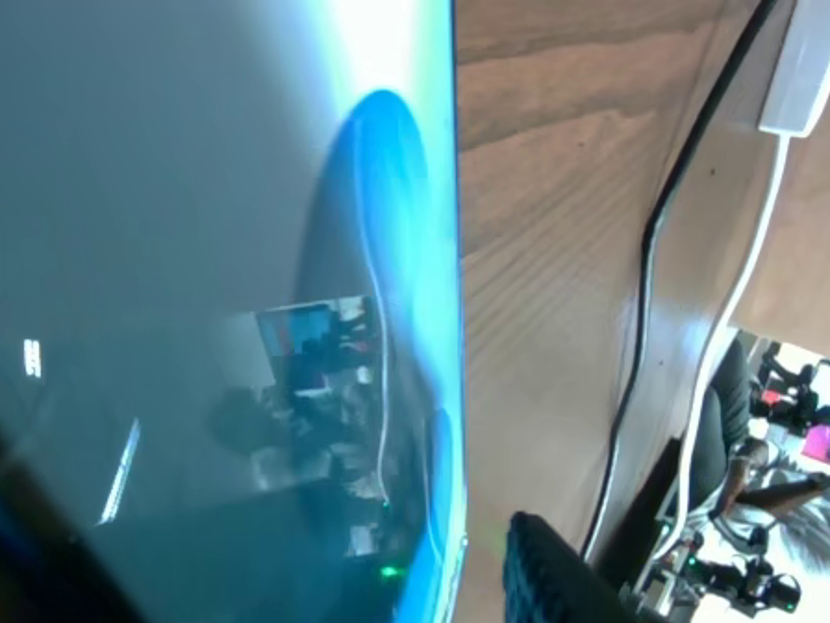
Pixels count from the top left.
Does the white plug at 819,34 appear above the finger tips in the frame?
Yes.

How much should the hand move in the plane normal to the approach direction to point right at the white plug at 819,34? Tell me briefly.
Move the gripper 8.2 in right and 3.0 in up.

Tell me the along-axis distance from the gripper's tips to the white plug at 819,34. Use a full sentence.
Ignoring sideways offset, the white plug at 819,34 is ahead of the fingertips along the gripper's pointing direction by 10.4 in.

